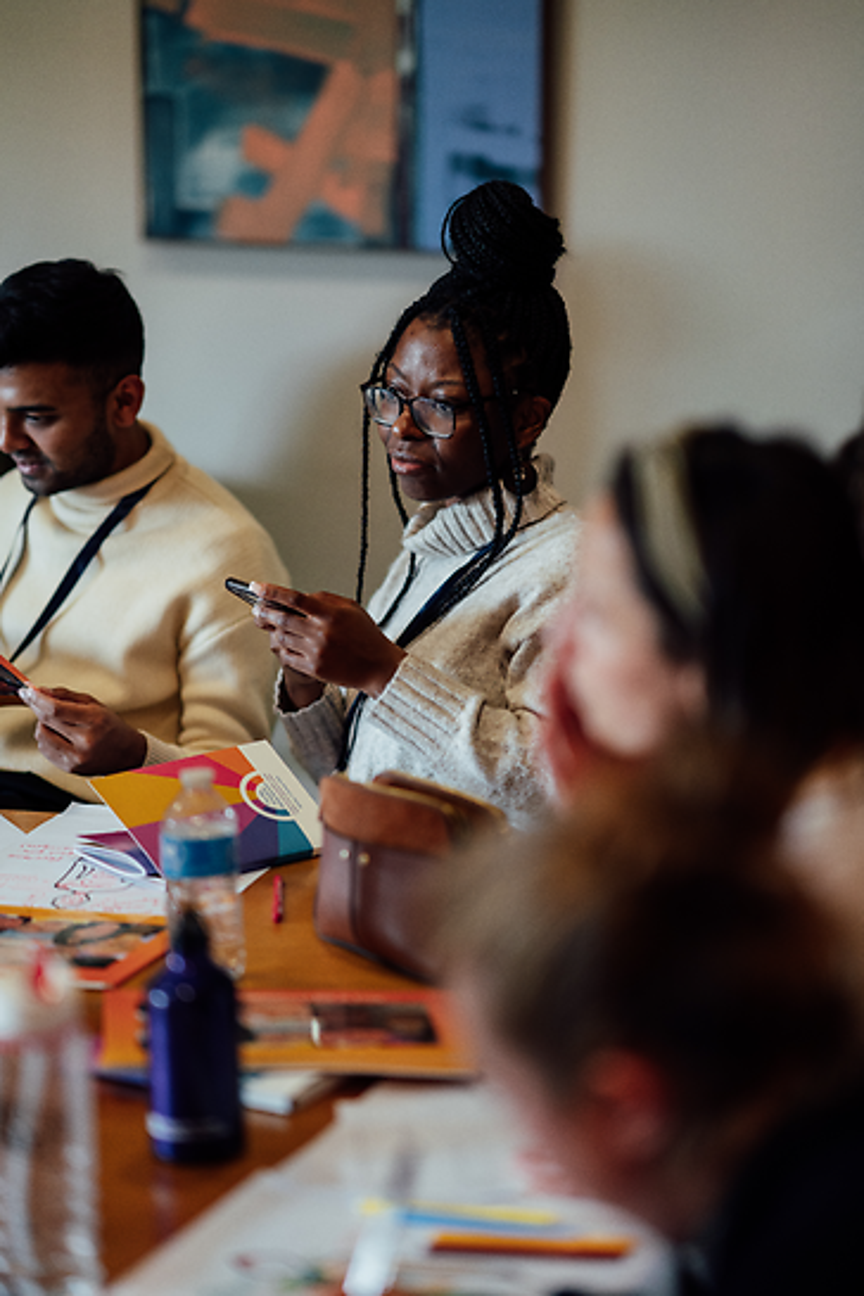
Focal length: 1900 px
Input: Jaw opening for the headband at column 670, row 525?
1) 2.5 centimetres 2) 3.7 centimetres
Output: 2
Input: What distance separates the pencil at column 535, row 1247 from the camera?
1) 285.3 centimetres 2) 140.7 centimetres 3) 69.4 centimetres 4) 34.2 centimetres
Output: 2
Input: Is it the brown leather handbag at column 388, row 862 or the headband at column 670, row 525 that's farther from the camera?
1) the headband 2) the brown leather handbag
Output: 2
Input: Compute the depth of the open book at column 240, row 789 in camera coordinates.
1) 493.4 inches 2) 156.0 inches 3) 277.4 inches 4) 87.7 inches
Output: 4
